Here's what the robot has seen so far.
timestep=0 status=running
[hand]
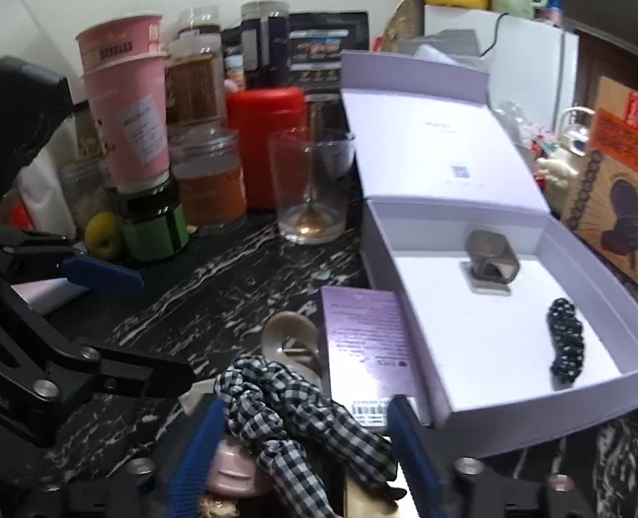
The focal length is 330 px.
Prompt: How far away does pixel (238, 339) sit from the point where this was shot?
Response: 23.5 cm

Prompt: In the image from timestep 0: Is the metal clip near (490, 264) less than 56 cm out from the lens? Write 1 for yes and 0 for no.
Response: 1

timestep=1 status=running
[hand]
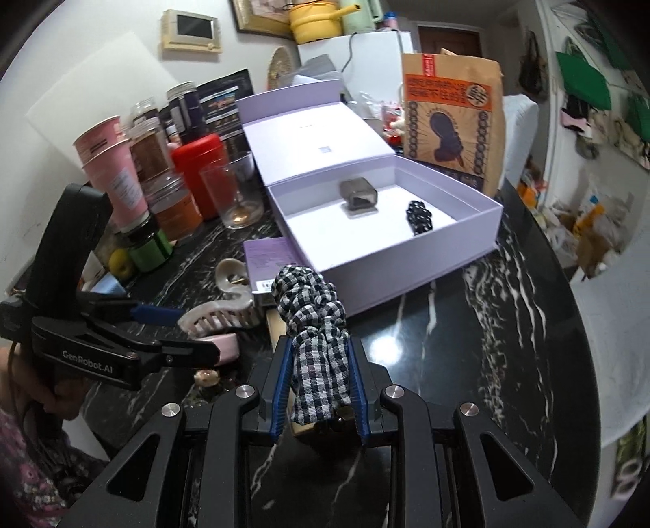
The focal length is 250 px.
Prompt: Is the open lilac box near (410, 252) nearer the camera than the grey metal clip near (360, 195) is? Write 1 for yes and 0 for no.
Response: 1

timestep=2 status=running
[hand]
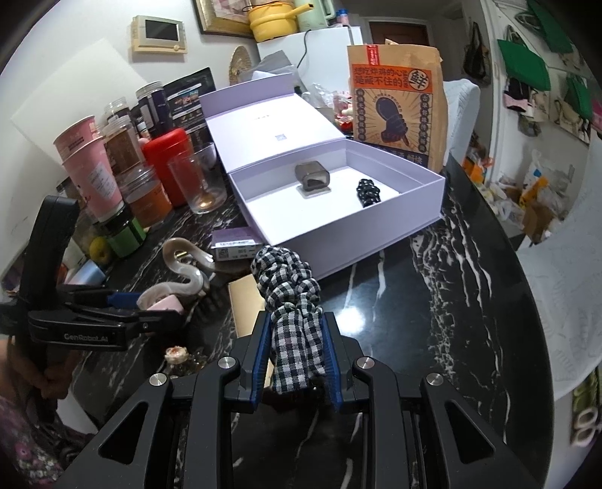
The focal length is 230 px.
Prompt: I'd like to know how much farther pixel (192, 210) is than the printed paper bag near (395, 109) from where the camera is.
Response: 9.3 cm

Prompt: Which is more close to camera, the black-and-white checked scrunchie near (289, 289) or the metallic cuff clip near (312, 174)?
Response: The black-and-white checked scrunchie

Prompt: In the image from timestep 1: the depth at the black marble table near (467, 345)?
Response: 17.3 cm

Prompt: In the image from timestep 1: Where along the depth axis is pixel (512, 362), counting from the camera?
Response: 14.9 cm

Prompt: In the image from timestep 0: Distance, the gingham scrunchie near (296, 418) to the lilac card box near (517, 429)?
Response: 12.0 cm

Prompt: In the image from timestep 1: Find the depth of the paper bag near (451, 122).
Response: 27.6 cm

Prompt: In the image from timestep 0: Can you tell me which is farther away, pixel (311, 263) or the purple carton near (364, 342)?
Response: Pixel (311, 263)

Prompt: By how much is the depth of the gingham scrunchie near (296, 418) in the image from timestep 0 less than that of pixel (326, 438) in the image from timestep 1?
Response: 2.4 cm

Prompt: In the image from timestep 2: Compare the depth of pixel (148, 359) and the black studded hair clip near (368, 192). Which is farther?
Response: The black studded hair clip near (368, 192)

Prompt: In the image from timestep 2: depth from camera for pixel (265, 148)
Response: 36.3 cm

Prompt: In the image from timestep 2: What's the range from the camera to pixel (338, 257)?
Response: 21.8 cm

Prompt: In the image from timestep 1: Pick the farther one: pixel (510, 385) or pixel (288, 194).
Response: Pixel (288, 194)

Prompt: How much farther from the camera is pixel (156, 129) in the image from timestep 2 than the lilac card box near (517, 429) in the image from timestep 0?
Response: 20.3 cm

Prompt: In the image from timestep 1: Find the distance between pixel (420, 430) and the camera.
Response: 5.8 cm

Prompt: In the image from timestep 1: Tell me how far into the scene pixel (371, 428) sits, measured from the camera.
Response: 6.5 cm

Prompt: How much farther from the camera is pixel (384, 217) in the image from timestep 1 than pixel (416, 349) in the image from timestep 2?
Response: 17.4 cm

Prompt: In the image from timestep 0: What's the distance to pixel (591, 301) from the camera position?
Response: 24.3 cm

